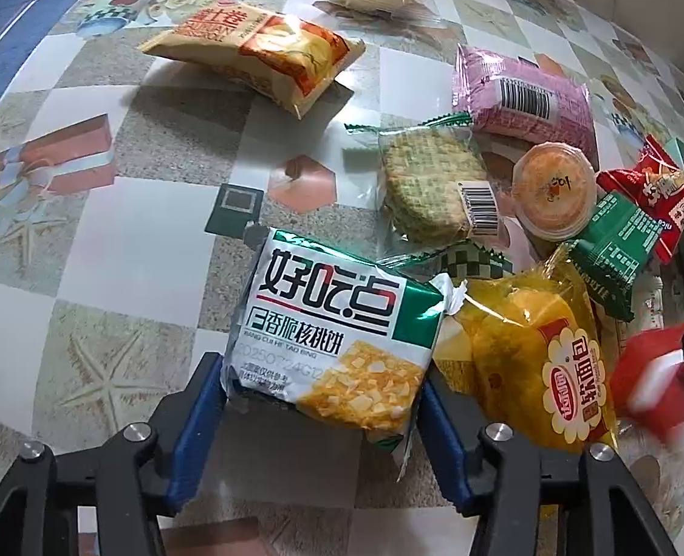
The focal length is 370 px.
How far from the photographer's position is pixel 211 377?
10.1 cm

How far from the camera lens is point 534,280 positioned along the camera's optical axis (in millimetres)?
133

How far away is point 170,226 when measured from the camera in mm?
144

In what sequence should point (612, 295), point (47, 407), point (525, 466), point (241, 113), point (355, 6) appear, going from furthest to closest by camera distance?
point (355, 6) > point (241, 113) > point (612, 295) > point (47, 407) > point (525, 466)

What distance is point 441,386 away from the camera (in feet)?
0.329

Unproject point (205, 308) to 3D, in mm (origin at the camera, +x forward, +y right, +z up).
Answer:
(136, -52, -12)

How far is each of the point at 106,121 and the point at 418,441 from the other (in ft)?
0.694

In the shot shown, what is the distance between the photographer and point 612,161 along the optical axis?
0.215 metres

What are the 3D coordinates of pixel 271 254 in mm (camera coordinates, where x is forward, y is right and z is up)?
(114, -22, 7)

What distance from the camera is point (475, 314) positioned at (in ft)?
0.430

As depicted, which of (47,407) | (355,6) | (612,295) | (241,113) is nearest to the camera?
(47,407)

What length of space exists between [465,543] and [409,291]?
0.113 meters

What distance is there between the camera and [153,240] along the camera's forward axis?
0.141 metres

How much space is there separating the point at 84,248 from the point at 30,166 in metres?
0.069

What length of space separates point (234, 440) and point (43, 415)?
0.083 m

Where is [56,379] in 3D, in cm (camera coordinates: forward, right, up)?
(11.4, -11.4, -4.3)

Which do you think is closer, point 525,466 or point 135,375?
point 525,466

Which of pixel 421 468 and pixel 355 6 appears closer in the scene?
pixel 421 468

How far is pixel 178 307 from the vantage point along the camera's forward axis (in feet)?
0.441

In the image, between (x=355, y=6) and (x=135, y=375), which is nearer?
(x=135, y=375)

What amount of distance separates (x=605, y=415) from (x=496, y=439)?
0.075m

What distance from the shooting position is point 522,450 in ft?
0.236

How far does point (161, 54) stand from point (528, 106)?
19.5cm
